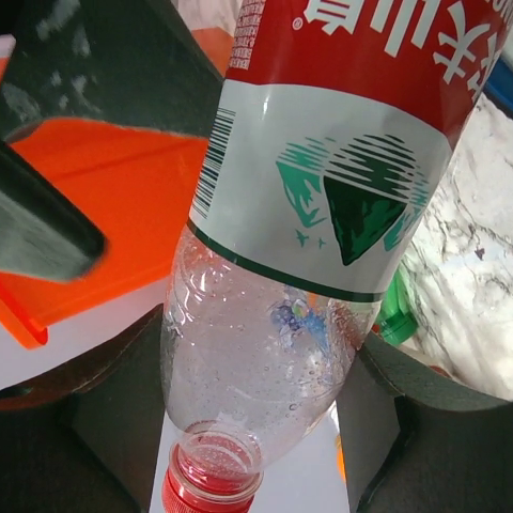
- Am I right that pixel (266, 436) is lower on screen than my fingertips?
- Yes
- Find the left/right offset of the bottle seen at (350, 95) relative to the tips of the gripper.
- Right 0.022 meters
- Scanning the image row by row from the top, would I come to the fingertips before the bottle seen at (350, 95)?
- No
